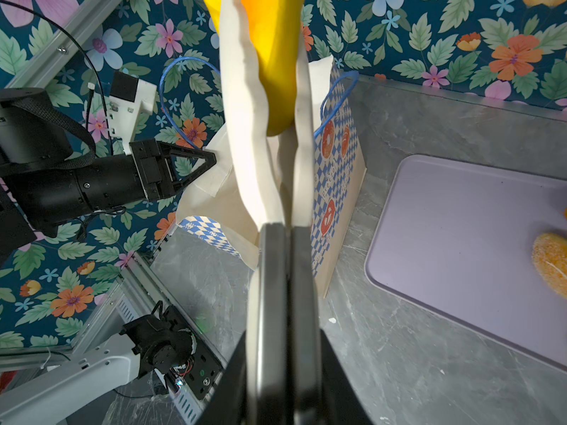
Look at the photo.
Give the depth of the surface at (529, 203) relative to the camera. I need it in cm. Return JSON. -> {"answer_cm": 40.5}
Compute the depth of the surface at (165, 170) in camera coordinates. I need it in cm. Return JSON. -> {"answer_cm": 29.8}
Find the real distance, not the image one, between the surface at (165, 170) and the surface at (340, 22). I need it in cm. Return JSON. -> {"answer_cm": 55.1}
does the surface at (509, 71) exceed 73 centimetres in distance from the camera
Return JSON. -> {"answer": false}
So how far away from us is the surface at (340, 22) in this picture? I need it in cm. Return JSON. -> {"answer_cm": 56.9}
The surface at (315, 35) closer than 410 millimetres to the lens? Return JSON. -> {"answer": false}
